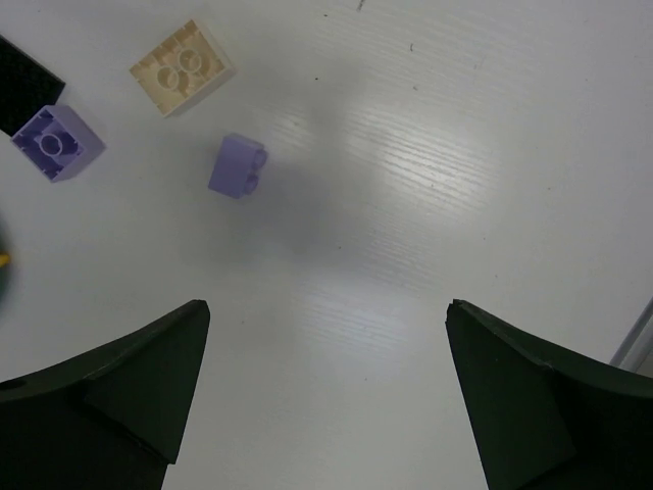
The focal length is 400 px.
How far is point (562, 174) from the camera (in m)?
0.26
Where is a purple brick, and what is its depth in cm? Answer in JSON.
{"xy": [55, 138], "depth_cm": 23.0}
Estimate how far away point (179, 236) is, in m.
0.27
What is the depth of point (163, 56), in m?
0.22
